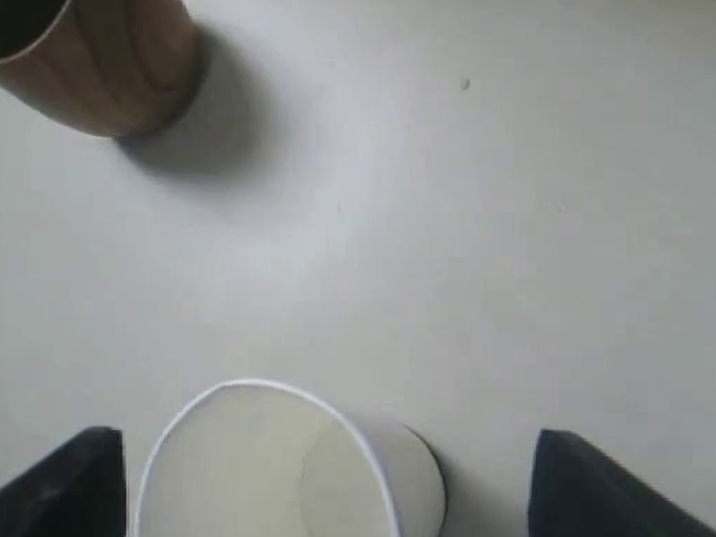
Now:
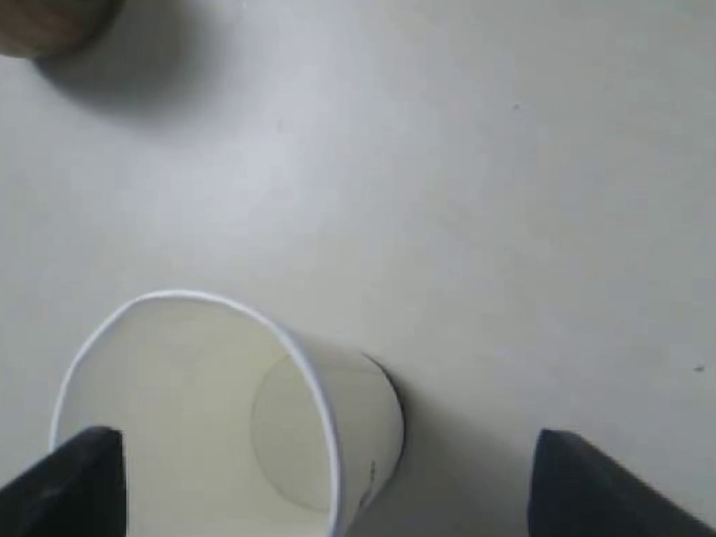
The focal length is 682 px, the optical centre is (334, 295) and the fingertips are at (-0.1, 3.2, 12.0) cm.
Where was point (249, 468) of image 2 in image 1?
[300, 535]
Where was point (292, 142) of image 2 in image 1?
[349, 223]
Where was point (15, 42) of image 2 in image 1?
[100, 125]
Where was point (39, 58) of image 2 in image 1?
[123, 139]
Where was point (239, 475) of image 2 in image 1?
out of view
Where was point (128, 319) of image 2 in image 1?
[208, 405]
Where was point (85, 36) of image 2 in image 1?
[165, 121]
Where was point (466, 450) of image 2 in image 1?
[503, 527]
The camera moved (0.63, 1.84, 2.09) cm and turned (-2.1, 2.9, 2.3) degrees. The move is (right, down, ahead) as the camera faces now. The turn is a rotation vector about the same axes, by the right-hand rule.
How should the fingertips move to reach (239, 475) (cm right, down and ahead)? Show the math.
In image 1: out of view, so can't triangulate
Depth by eye ~ 21.7 cm
Right of the camera = (x - centre x) * depth / focal length = (239 - 334) * 21.7 / 682 = -3.0 cm
Down from the camera = (y - centre y) * depth / focal length = (475 - 295) * 21.7 / 682 = 5.7 cm
Offset = (right, down, depth) - fingertips = (-3.0, 5.7, 21.7) - (-0.1, 3.2, 12.0) = (-2.9, 2.5, 9.7) cm
If I closed now, would that point be between the fingertips? no
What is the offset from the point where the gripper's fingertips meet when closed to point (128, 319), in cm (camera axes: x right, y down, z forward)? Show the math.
In image 1: (208, 405)
Lens distortion: small
With the camera's turn undone = (208, 405) rotated by (2.1, -2.9, -2.3) degrees = (177, 386)
Parallax in y = 386 - 319 = 67 px
Pixels from centre = 386 - 295 = 91 px
Depth = (focal length * move down - pixels from centre * move ahead) / parallax = (682 * 1.84 - 91 * 2.09) / 67 = (1254.88 - 190.19) / 67 = 1064.69 / 67 = 15.9 cm
Right of the camera = (x - centre x) * depth / focal length = (128 - 334) * 15.9 / 682 = -4.8 cm
Down from the camera = (y - centre y) * depth / focal length = (319 - 295) * 15.9 / 682 = 0.6 cm
Offset = (right, down, depth) - fingertips = (-4.8, 0.6, 15.9) - (-0.1, 3.2, 12.0) = (-4.7, -2.6, 3.9) cm
If I closed now, would that point be between the fingertips? no
